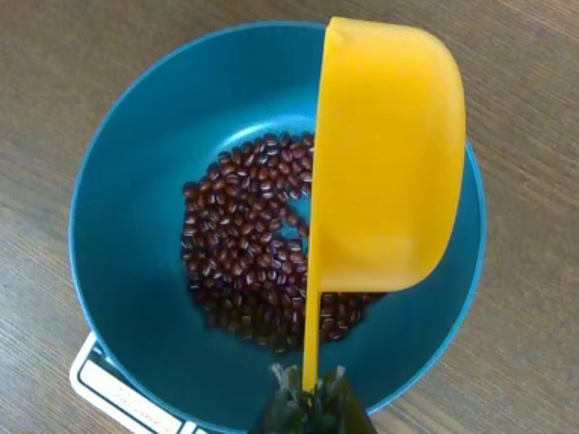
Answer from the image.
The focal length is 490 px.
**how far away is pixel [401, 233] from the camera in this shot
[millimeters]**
roughly 100 millimeters

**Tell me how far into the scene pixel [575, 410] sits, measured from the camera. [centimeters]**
roughly 26.4 centimeters

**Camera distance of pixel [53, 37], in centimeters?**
roughly 33.9 centimeters

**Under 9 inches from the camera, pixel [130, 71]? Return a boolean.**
false

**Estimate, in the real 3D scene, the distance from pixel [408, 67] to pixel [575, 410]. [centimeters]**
roughly 25.5 centimeters

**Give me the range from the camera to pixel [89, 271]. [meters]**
roughly 0.209 meters

